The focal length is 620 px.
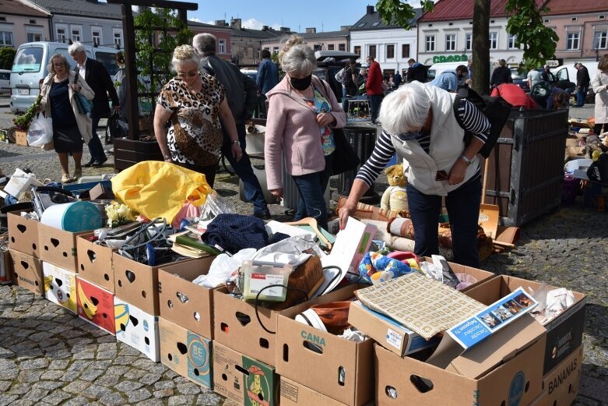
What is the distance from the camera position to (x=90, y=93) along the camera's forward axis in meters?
8.20

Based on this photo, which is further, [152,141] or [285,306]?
[152,141]

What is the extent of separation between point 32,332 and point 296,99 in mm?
2334

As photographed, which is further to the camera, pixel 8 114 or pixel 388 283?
pixel 8 114

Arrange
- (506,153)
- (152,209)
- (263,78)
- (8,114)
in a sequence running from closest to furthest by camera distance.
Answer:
(152,209), (506,153), (263,78), (8,114)

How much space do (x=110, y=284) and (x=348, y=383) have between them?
1.84m

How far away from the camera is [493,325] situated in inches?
94.8

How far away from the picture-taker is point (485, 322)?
241 centimetres

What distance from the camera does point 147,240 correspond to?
155 inches

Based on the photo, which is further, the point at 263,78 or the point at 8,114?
the point at 8,114

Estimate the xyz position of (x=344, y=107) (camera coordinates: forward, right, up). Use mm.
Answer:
(20297, 1326, 3136)

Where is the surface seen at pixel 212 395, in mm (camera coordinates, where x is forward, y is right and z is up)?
(3141, -466, -975)

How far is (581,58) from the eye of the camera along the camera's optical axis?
52.7m

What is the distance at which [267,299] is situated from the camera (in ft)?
9.26

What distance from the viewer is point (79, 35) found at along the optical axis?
54844mm

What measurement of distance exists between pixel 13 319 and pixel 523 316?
10.6ft

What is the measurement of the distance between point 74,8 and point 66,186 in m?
55.7

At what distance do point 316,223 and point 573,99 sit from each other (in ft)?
90.9

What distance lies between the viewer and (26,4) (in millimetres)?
52562

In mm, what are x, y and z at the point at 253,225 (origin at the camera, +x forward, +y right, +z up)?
(3750, -306, -137)

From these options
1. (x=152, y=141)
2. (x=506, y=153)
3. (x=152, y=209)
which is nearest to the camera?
(x=152, y=209)

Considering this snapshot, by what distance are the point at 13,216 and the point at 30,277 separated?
0.46 m

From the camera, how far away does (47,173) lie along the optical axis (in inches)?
372
